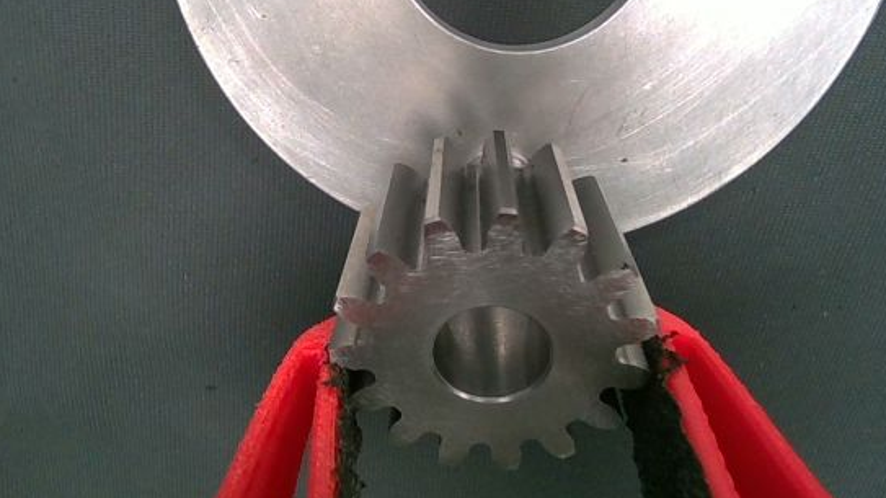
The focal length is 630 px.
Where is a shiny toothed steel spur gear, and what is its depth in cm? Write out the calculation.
Position in the image: (469, 294)
Opposite edges: (343, 273), (654, 331)
Apparent span = √((654 - 343)² + (331 - 273)²) = 316 px
Actual span ≈ 3.9 cm
Depth = focal length · actual span / apparent span = 630 · 3.9 / 316 = 7.8 cm
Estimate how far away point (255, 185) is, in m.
0.134
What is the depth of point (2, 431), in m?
0.163
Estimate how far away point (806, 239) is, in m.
0.137
